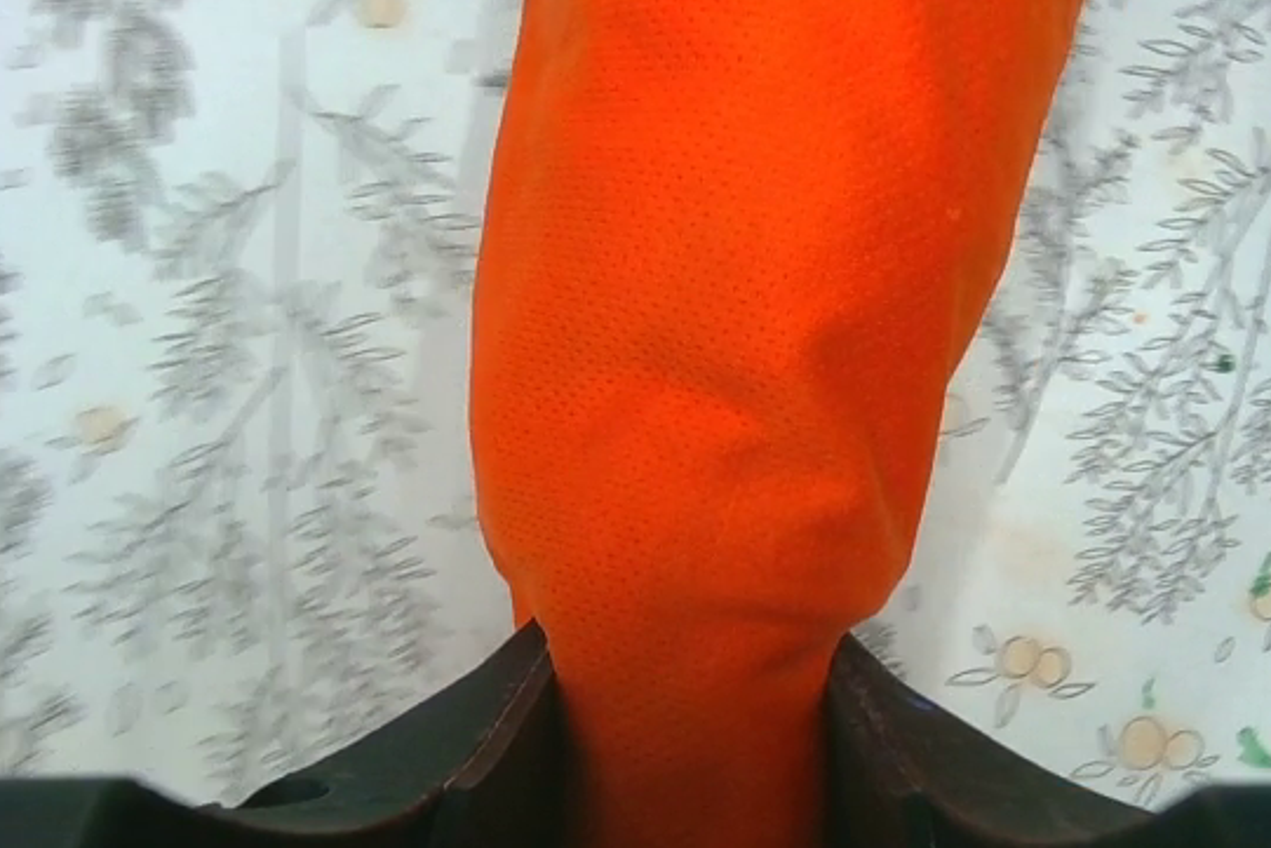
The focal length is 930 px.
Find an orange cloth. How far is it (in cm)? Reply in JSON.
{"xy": [769, 142], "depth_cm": 9.9}
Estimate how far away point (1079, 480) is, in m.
0.204
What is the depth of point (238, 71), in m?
0.188
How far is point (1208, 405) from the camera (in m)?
0.202
